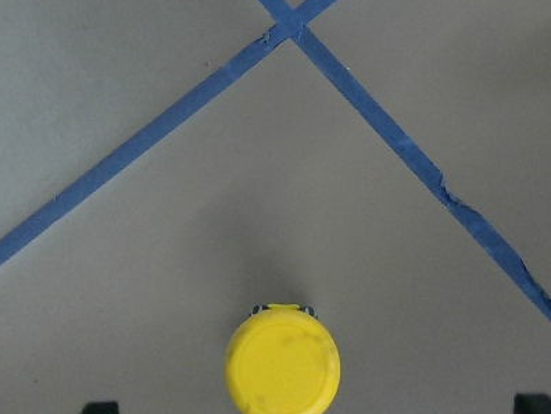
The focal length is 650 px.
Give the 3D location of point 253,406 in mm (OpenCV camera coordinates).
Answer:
(-7, 66, 216)

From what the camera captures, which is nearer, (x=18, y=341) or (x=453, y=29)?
(x=18, y=341)

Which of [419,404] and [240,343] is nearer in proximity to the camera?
[240,343]

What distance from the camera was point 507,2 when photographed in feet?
1.036

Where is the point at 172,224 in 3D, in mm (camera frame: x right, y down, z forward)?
(-48, 8, 301)

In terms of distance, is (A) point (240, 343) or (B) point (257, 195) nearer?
(A) point (240, 343)

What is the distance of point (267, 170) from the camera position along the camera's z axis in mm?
305

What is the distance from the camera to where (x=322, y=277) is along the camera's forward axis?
0.296 meters

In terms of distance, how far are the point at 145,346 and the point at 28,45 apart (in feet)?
0.523

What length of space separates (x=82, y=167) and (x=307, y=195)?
10.8cm

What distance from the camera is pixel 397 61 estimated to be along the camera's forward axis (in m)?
0.312

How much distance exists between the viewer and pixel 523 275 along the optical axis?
11.58 inches

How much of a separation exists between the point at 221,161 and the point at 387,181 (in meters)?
0.079

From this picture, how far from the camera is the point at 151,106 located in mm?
311

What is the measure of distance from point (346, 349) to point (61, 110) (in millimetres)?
176

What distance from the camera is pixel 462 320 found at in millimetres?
292

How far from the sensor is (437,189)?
0.989 feet

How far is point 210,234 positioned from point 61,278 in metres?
0.071

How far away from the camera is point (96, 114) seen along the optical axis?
1.021 ft

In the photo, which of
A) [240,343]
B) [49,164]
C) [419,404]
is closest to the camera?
[240,343]

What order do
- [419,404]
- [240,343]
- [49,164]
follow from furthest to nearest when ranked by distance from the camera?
[49,164]
[419,404]
[240,343]

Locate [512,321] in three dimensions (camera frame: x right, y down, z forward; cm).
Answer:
(10.5, 5.1, 29.1)

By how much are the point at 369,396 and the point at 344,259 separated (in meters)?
0.061
